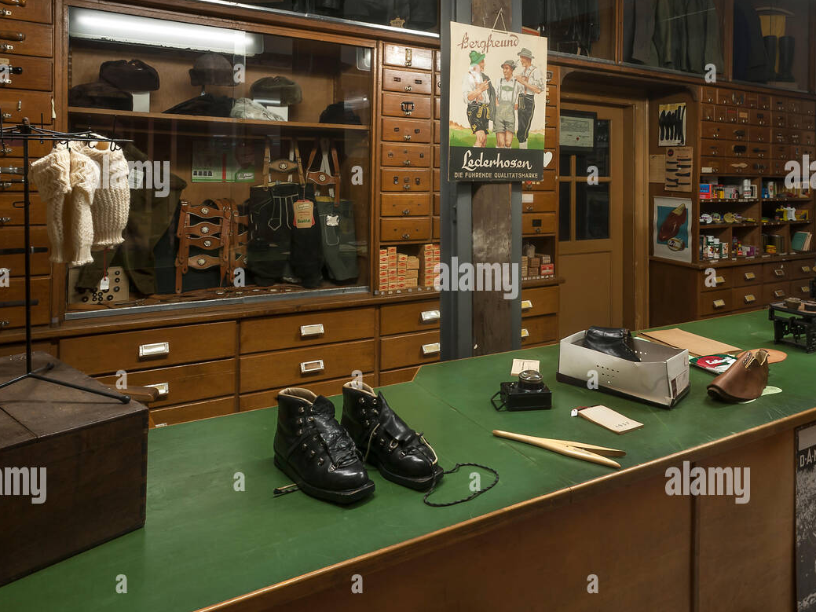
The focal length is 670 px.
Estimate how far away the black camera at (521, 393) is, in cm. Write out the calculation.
Edges: (491, 398), (551, 398)
Real span ≈ 16.7 cm
Apparent span = 551 - 491 = 60 px
Distance = focal length × real span / apparent span = 670 × 16.7 / 60 = 186.5 cm
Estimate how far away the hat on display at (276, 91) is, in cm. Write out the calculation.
Edges: (249, 90), (301, 90)
Real span ≈ 30.4 cm
Apparent span = 301 - 249 = 52 px
Distance = focal length × real span / apparent span = 670 × 30.4 / 52 = 391.7 cm
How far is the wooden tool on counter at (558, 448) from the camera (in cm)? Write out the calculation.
Edges: (492, 431), (619, 463)
Real span ≈ 30.5 cm
Apparent span = √((619 - 492)² + (463 - 431)²) = 131 px
Distance = focal length × real span / apparent span = 670 × 30.5 / 131 = 156.0 cm
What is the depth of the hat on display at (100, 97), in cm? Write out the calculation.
Edges: (68, 92), (132, 97)
Real span ≈ 31.4 cm
Apparent span = √((132 - 68)² + (97 - 92)²) = 64 px
Distance = focal length × real span / apparent span = 670 × 31.4 / 64 = 328.7 cm
